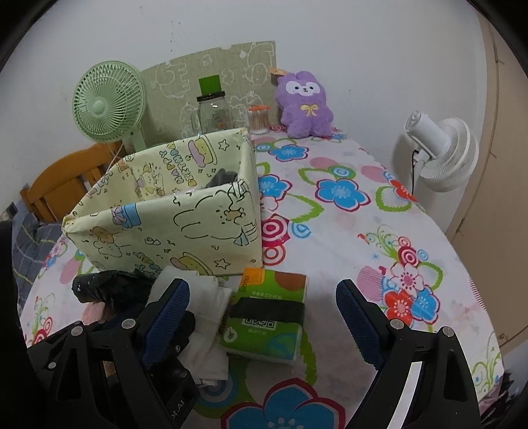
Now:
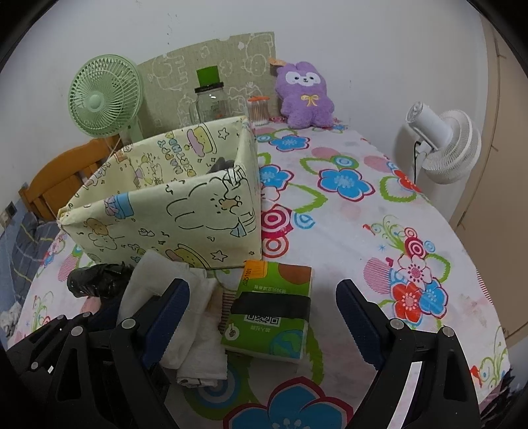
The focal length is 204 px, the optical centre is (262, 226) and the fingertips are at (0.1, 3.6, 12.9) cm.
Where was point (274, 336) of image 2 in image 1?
[269, 338]
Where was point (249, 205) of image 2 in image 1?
[252, 216]
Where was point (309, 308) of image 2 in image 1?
[303, 313]
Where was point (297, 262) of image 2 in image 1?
[293, 270]
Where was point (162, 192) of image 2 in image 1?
[170, 203]
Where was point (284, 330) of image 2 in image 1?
[280, 334]
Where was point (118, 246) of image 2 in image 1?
[123, 254]
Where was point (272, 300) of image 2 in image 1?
[269, 305]
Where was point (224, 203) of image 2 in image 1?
[228, 214]
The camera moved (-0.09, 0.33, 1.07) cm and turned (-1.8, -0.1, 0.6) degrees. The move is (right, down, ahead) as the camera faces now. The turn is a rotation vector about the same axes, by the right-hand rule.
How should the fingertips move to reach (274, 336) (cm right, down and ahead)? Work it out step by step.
Same point in image 1: (269, 338)
Lens distortion: too large to triangulate
Estimated depth ≈ 11.4 cm
Right of the camera ≈ 0.7 cm
Down from the camera ≈ 6.9 cm
Offset = (right, down, depth) - fingertips = (0.7, 6.9, 11.4) - (0.1, 3.6, 12.9) = (0.6, 3.3, -1.5) cm
Between the fingers? no
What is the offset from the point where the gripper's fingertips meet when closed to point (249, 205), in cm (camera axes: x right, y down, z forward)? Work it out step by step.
Same point in image 1: (252, 216)
Lens distortion: small
Corrected for the turn = (252, 216) rotated by (1.8, 0.1, -0.6) degrees = (252, 210)
Disparity in y = 210 - 205 = 5 px, too small to triangulate
Estimated depth ≈ 13.6 cm
Right of the camera = (x - centre x) * depth / focal length = (249 - 262) * 13.6 / 204 = -0.9 cm
Down from the camera = (y - centre y) * depth / focal length = (205 - 226) * 13.6 / 204 = -1.4 cm
Offset = (right, down, depth) - fingertips = (-0.9, -1.4, 13.6) - (0.1, 3.6, 12.9) = (-1.0, -5.0, 0.7) cm
Between the fingers? no
